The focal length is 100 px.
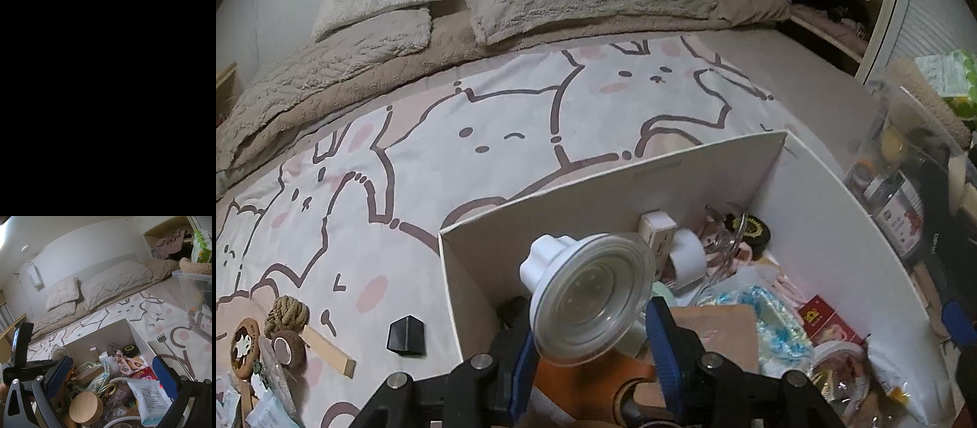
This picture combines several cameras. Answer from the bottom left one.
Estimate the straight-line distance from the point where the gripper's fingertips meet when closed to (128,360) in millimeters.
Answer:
158

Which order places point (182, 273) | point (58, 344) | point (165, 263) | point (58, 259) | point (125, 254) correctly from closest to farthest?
point (182, 273) → point (58, 344) → point (165, 263) → point (58, 259) → point (125, 254)

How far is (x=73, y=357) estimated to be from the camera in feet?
1.027

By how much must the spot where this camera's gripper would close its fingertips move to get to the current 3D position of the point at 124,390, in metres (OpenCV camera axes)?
(0.020, 0.071, 0.013)

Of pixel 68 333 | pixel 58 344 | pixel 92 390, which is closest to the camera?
pixel 92 390

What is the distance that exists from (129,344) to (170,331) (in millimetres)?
154

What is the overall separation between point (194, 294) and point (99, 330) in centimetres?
30.6

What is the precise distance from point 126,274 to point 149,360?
0.798 m

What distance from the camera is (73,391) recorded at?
168 mm

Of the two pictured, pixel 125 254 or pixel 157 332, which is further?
pixel 125 254

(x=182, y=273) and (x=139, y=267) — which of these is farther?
(x=139, y=267)

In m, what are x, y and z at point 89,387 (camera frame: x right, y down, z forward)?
(-0.034, 0.127, 0.165)

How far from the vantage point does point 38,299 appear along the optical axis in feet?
3.627

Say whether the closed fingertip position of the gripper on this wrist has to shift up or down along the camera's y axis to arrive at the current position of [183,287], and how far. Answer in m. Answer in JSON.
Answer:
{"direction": "up", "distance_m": 0.155}

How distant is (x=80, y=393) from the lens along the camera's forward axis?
14.9cm

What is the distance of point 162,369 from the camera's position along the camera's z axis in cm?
7.7

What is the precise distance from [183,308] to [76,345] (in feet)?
1.532

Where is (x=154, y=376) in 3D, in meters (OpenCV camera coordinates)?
(0.101, 0.114, 0.173)

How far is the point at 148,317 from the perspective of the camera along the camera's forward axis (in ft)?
1.379

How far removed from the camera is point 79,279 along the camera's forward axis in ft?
3.586

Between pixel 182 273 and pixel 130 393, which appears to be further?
pixel 182 273

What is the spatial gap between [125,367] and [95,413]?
0.139 metres

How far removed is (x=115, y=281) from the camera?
0.804 m

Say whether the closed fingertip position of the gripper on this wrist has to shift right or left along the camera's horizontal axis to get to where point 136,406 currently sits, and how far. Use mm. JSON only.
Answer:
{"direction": "right", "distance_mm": 36}

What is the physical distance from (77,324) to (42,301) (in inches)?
32.64

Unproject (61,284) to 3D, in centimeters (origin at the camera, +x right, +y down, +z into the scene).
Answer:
(-47.2, -40.1, 95.2)

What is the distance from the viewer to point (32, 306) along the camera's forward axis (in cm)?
112.1
